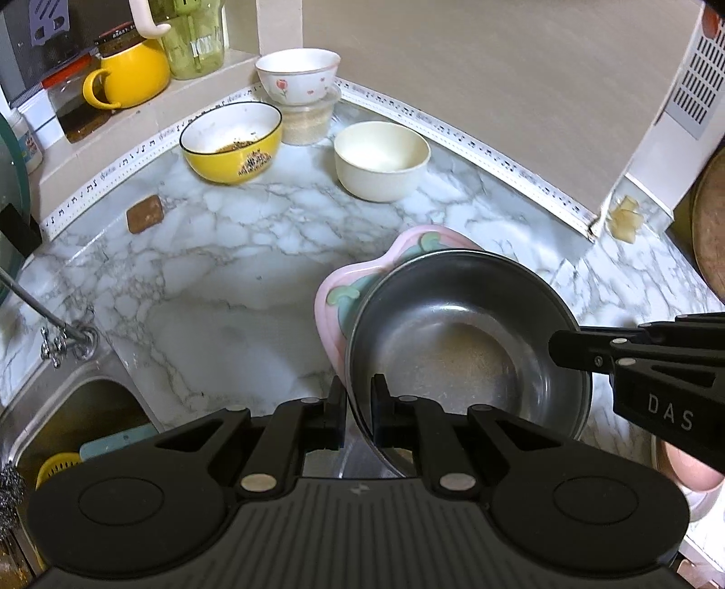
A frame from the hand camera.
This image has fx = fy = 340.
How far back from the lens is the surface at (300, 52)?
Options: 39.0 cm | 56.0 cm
39.0 cm
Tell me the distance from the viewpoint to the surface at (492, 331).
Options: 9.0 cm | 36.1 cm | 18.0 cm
18.0 cm
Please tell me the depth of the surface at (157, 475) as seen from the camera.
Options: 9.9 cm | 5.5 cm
5.5 cm
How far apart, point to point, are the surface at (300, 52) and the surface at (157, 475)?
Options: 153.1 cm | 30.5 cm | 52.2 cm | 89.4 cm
52.2 cm
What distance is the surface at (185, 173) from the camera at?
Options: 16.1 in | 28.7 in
16.1 in
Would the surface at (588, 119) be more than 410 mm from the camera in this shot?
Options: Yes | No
No
